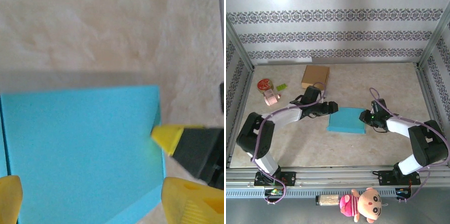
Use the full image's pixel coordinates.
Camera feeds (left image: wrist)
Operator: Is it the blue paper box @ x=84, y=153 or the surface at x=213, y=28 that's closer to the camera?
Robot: It's the blue paper box @ x=84, y=153.
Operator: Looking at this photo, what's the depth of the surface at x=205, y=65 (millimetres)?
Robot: Depth: 457 millimetres.
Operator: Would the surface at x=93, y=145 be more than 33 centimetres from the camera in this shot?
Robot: no
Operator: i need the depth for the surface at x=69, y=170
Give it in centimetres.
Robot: Maybe 16.5 centimetres.
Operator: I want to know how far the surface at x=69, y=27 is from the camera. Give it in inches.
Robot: 7.7 inches or so.
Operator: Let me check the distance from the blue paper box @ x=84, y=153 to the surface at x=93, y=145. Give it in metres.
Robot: Close to 0.013 metres.
